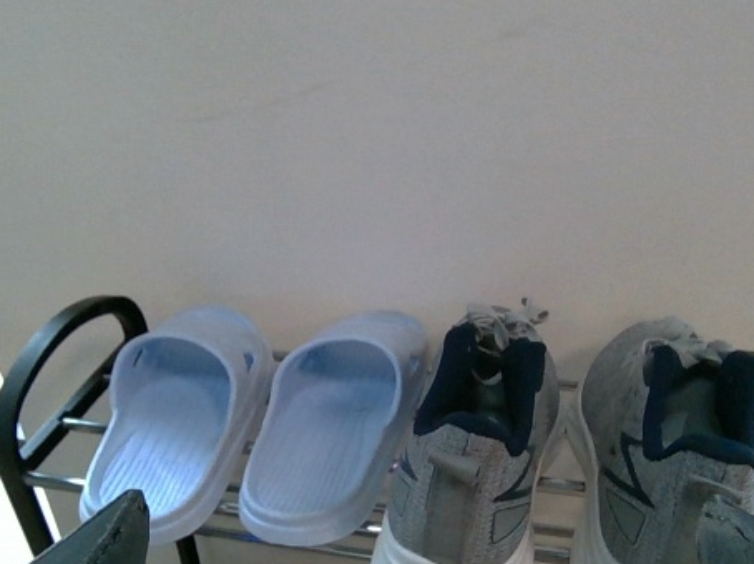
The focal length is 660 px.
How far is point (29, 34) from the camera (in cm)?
48.6
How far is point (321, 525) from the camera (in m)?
0.361
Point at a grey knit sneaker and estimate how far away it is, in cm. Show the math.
Location: (455, 546)
Opposite edges: (407, 447), (533, 483)
Apparent size = sqrt((533 - 407)^2 + (483 - 447)^2) = 131 px
True size ≈ 6.2 cm
Distance from the camera = focal length * true size / apparent size = 660 * 6.2 / 131 = 31.2 cm
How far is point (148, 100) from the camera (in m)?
0.498
